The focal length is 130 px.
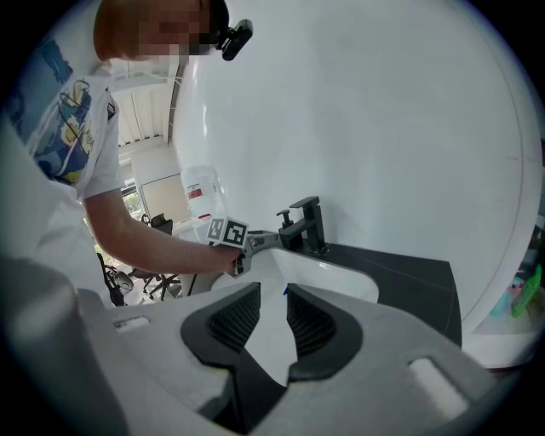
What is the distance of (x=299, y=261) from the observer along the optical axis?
42.6 centimetres

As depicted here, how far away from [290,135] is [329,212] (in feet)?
0.962

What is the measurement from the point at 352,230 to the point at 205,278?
524 mm

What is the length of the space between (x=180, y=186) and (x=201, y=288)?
276.0 centimetres

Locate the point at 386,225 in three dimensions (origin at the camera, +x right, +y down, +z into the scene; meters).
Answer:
(0.309, 0.021, 0.285)

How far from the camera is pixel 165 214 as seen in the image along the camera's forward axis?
2.200m

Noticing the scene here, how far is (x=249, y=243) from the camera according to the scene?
0.325 meters

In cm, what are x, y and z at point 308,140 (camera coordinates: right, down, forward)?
(11.3, -24.3, 36.4)

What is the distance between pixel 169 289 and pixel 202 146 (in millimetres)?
1507

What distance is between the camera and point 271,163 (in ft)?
1.664

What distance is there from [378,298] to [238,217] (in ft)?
2.836

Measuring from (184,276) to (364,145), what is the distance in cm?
73.4

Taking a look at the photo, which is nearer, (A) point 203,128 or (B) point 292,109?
(B) point 292,109

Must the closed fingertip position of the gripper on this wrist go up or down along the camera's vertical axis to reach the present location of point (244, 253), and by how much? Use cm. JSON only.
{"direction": "down", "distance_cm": 3.8}

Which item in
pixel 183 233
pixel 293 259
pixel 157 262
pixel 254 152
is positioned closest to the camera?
pixel 157 262

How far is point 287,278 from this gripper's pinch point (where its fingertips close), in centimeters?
41.8

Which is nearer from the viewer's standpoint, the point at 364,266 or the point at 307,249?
the point at 364,266

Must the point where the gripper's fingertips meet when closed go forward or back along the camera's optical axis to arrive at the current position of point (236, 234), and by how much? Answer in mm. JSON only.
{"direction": "forward", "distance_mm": 193}

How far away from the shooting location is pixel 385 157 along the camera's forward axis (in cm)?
23.6

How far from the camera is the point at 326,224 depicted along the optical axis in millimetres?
427

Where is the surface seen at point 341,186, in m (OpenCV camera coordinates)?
(0.202, -0.093, 0.345)

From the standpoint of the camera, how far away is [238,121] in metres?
0.540

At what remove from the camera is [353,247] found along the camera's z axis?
375 millimetres

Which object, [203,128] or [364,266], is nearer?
[364,266]

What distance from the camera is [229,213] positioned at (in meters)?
0.978

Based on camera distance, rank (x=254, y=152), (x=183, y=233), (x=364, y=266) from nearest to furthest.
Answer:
1. (x=364, y=266)
2. (x=254, y=152)
3. (x=183, y=233)

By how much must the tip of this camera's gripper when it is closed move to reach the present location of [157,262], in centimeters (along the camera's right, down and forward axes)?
(-22.4, 3.7, 9.0)
